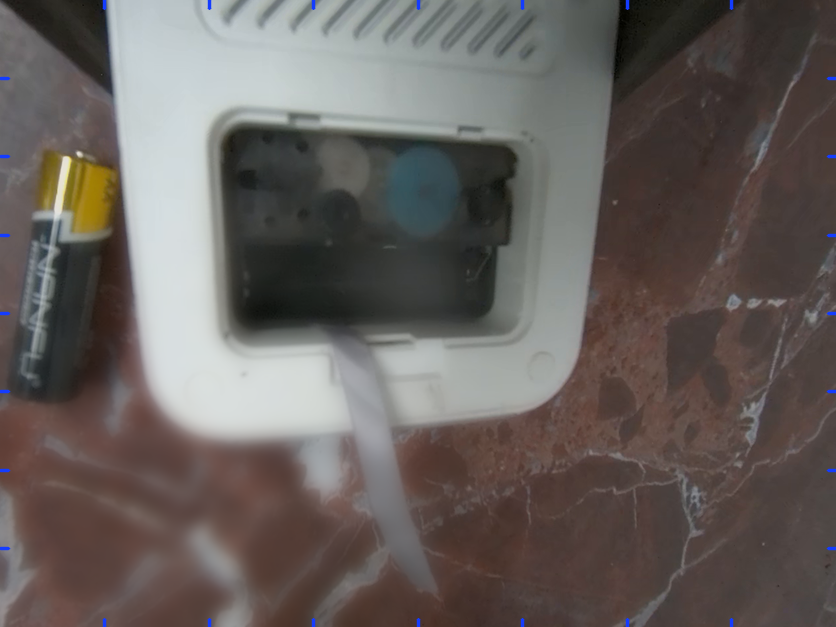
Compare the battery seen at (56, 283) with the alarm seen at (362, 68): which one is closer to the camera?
The alarm
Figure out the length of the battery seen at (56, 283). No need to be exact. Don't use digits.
Five centimetres
